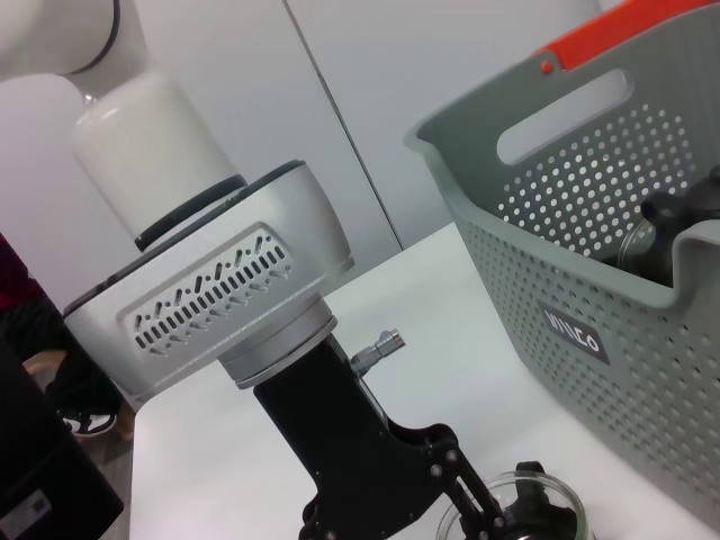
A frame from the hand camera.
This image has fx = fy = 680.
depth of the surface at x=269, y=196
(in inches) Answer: 10.4 inches
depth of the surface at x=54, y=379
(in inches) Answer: 84.1 inches
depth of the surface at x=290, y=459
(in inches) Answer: 21.0 inches
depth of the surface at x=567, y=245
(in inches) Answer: 20.7 inches
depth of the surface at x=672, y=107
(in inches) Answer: 20.4 inches
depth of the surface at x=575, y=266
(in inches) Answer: 11.4 inches
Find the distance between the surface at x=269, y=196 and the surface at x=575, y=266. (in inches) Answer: 5.2 inches
